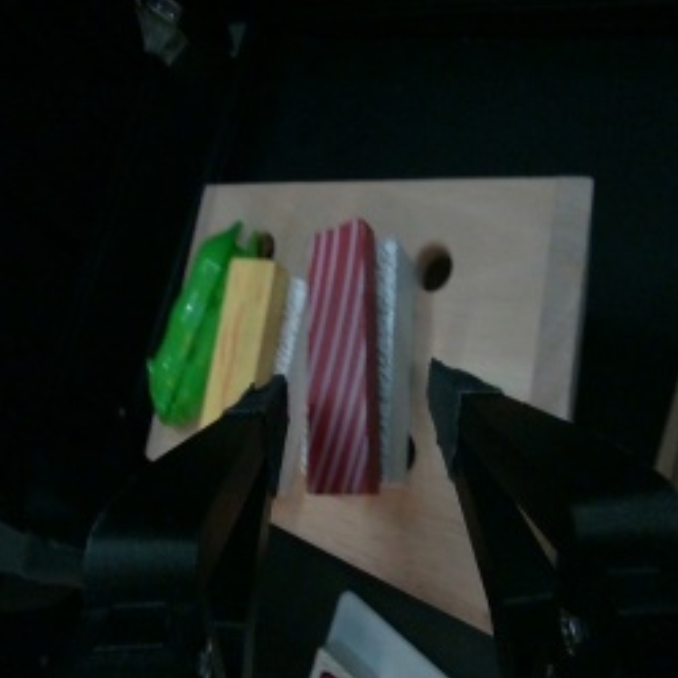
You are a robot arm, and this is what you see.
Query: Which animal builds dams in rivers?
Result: The beaver
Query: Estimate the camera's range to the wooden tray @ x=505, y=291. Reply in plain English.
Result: About 170 millimeters.
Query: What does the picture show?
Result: A robot gripper hovers over a wooden board holding a red-and-white striped block, pale blocks, a yellow block and a shiny green item.
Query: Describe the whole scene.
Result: In a dimly lit view, a light wooden board with holes sits on a dark surface. On it, from left to right, are a glossy green item, a yellow block, and a red-and-white striped block flanked by pale pieces. Two black gripper fingers reach in from the bottom, and part of a whitish object shows at the lower edge.
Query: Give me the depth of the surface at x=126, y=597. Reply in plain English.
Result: About 70 millimeters.
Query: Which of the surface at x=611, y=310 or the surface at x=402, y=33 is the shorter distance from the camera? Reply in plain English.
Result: That's the surface at x=611, y=310.
